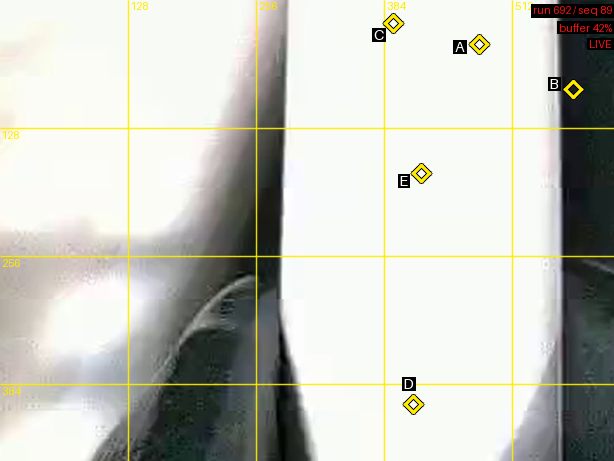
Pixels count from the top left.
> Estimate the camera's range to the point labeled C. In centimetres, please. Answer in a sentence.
The scene depth at the point labeled C is 9.8 centimetres.
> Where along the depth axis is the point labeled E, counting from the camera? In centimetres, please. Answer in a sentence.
Looking through the camera, the point labeled E is about 9.3 centimetres away.
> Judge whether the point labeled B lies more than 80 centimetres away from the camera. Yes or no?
No
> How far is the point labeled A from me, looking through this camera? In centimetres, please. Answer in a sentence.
From the look of it, the point labeled A is 9.6 centimetres from the camera.
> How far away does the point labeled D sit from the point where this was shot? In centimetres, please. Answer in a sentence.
The point labeled D sits 8.8 centimetres from the camera.
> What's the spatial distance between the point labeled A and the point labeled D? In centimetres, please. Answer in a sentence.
A straight line from the point labeled A to the point labeled D would be 5.1 centimetres long.
